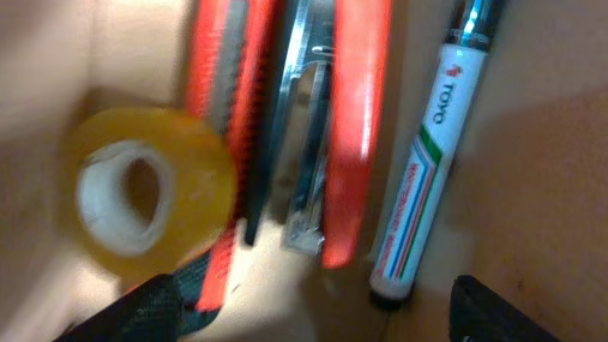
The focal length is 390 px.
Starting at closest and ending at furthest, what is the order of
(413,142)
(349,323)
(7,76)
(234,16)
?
1. (7,76)
2. (234,16)
3. (413,142)
4. (349,323)

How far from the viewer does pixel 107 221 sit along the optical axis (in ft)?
0.40

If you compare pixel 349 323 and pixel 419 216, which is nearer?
pixel 419 216

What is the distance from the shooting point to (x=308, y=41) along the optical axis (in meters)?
0.12

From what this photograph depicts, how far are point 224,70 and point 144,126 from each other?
0.03 m

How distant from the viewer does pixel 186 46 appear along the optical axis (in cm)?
13.2

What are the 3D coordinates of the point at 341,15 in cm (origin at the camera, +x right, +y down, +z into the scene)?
(1.1, -4.6, 11.4)

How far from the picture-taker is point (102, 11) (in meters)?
0.13

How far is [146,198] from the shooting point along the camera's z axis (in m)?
0.13

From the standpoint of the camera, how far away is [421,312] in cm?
14.1

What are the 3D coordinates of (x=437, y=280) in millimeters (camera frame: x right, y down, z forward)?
(46, 38, 134)

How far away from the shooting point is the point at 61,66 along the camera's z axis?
120mm

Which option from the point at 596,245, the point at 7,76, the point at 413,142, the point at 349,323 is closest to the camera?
the point at 596,245

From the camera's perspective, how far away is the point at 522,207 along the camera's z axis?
0.329 ft

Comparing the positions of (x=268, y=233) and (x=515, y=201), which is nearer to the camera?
(x=515, y=201)

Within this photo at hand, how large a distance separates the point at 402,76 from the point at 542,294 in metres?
0.08

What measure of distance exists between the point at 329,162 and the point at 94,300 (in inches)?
4.45

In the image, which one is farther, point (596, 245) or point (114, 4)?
point (114, 4)

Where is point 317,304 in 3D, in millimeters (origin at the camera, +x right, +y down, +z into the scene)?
(6, 55, 164)

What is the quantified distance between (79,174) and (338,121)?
0.08m

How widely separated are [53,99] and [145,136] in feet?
0.12

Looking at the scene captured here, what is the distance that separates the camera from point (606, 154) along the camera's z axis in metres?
0.08

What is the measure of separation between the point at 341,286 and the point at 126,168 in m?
0.09
